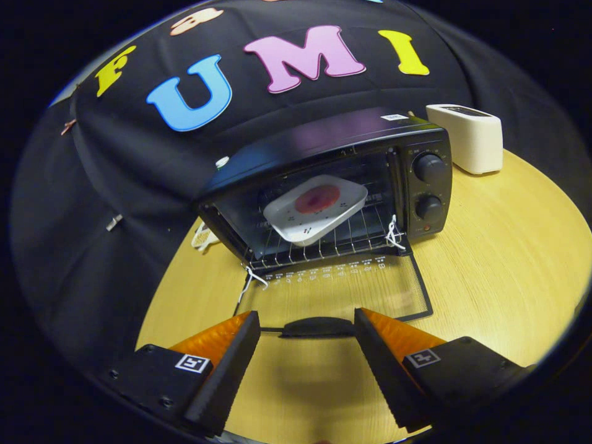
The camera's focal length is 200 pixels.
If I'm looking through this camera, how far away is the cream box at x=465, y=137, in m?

Approximately 0.28 metres

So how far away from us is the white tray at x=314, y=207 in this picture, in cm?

Approximately 32 centimetres

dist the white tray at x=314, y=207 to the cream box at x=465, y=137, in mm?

Approximately 377 millimetres

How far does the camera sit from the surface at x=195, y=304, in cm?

Approximately 36 centimetres

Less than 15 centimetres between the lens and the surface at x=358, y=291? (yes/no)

No

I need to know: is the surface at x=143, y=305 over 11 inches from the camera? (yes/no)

Yes

